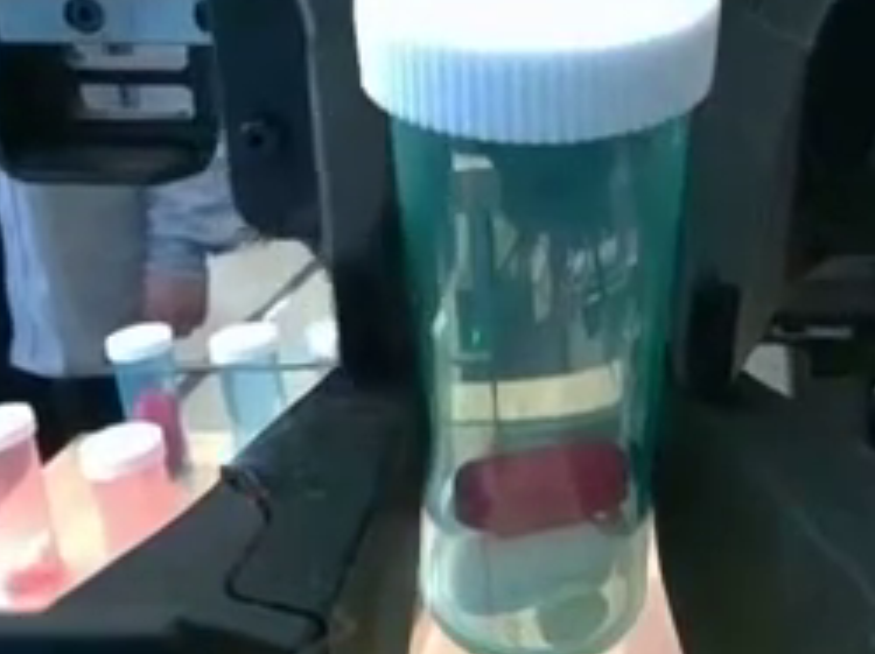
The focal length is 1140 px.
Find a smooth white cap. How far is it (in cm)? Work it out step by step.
Pixel: (117, 449)
Edges: (78, 464), (164, 436)
Apparent size = sqrt((164 - 78)^2 + (464 - 436)^2) = 90 px
Real size: about 2.8 cm
Distance from the camera = focal length * real size / apparent size = 1140 * 2.8 / 90 = 35.5 cm
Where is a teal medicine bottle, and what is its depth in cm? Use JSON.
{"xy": [523, 204], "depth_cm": 8.0}
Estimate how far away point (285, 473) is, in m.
0.07
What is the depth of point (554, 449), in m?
0.09
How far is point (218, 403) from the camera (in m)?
0.49
